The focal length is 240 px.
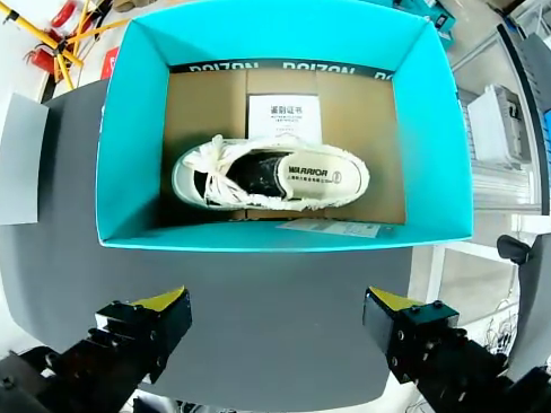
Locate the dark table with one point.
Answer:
[64, 247]

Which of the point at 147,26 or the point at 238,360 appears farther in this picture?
the point at 238,360

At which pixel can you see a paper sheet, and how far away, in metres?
[283, 115], 0.348 metres

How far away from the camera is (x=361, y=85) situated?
0.341 meters

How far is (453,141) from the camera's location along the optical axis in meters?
0.217

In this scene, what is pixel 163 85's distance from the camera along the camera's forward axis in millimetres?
323

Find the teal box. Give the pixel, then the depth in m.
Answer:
(132, 145), 0.257 m

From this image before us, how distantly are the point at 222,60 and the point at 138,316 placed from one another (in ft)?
1.212

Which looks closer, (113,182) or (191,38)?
(113,182)

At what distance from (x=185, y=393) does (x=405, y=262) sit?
49.5cm

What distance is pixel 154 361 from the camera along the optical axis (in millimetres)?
67

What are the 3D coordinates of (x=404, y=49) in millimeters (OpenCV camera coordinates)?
(189, -234, 255)

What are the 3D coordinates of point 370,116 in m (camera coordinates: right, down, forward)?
(0.152, -0.145, 0.342)

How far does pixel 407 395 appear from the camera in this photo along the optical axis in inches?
41.09

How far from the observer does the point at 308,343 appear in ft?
1.142

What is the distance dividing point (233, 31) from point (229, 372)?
0.547 m

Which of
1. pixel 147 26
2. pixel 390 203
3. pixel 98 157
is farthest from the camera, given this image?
pixel 390 203

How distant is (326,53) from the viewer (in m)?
0.298

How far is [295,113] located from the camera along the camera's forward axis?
0.347 metres

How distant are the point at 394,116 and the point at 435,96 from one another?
4.23 inches
